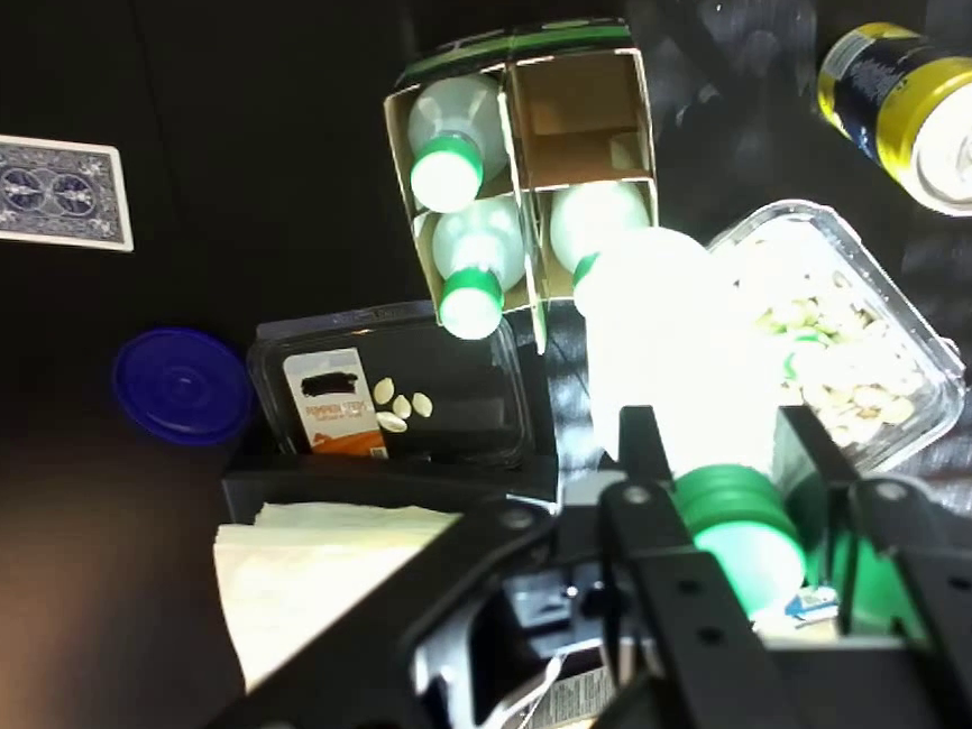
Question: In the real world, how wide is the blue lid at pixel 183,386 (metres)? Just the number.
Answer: 0.092

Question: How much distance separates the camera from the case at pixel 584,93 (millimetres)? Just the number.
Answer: 362

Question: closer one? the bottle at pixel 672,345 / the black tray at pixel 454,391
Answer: bottle

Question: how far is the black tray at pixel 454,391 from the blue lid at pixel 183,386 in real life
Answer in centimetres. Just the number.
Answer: 18.0

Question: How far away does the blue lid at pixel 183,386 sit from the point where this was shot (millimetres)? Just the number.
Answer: 546

